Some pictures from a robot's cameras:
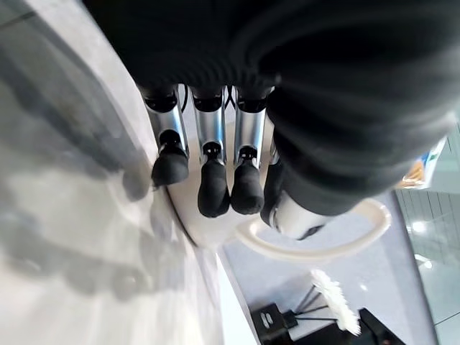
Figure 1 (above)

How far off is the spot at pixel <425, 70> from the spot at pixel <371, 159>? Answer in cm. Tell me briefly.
Around 2.4 cm.
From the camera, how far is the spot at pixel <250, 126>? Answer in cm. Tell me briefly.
Roughly 12.2 cm.
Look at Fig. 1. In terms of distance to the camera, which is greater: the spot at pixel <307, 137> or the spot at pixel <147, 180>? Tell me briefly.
Farther: the spot at pixel <147, 180>
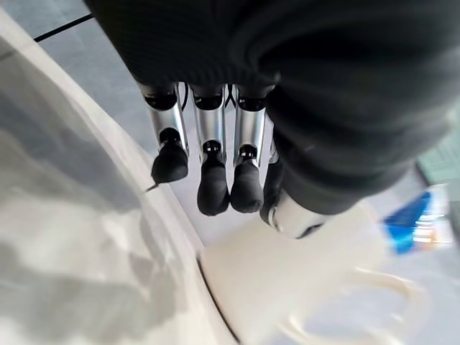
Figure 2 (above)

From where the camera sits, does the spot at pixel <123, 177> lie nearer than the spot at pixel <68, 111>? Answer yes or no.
no
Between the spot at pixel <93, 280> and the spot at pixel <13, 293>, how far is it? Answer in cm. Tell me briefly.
Roughly 2.2 cm.
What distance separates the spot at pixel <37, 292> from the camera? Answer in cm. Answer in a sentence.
The camera is 6.5 cm from the spot at pixel <37, 292>.
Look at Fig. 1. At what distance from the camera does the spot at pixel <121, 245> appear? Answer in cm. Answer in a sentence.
The camera is 7.5 cm from the spot at pixel <121, 245>.
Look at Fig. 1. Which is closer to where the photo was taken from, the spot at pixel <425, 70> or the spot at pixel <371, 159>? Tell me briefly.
Should be the spot at pixel <425, 70>.
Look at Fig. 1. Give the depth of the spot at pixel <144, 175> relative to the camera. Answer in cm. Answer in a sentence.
The spot at pixel <144, 175> sits about 13.0 cm away.
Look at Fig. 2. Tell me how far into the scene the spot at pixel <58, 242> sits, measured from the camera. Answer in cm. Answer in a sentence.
The spot at pixel <58, 242> sits about 8.0 cm away.
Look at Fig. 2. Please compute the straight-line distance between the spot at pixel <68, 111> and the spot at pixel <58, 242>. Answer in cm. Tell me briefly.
Approximately 6.0 cm.
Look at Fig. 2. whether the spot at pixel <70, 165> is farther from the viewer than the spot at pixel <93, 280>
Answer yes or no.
yes
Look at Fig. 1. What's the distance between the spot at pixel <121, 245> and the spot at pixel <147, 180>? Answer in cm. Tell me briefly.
About 6.3 cm, straight-line.
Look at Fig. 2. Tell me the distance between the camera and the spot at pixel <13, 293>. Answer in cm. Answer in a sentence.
The spot at pixel <13, 293> sits about 5.8 cm away.
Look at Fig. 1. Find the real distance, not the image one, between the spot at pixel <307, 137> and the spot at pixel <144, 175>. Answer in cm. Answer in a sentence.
I'd say 9.8 cm.
